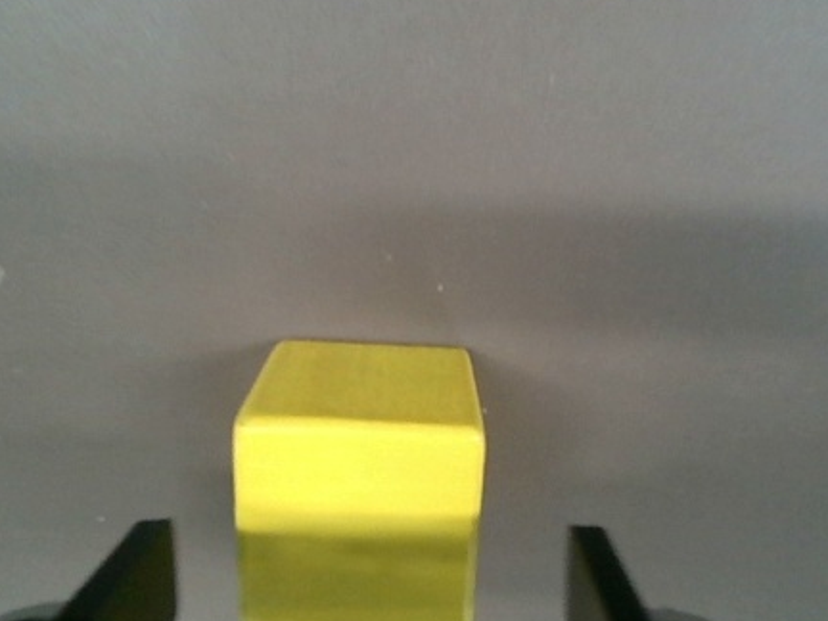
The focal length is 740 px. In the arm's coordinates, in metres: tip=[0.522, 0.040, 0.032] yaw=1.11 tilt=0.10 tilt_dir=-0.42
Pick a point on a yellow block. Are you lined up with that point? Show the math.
Yellow block: pixel (359, 439)
Going straight down, the gripper lands at: (377, 550)
Offset right in the image ≈ -0.002 m
Offset up in the image ≈ 0.034 m
Image right, in the arm's axes = (cos(yaw), sin(yaw)) = (cos(1.11), sin(1.11)) = (0.445, 0.896)
Image up, in the arm's axes = (-sin(yaw), cos(yaw)) = (-0.896, 0.445)
Move = offset right × image right + offset up × image up = -0.002 × (0.445, 0.896) + 0.034 × (-0.896, 0.445) = (-0.031, 0.013) m
Goal = tip + move = (0.522, 0.040) + (-0.031, 0.013) = (0.491, 0.053) m
Length of the move = √((-0.031)² + 0.013²) = 0.034 m
Lined up (within 0.02 m)? 0.034 ≥ 0.02, so no
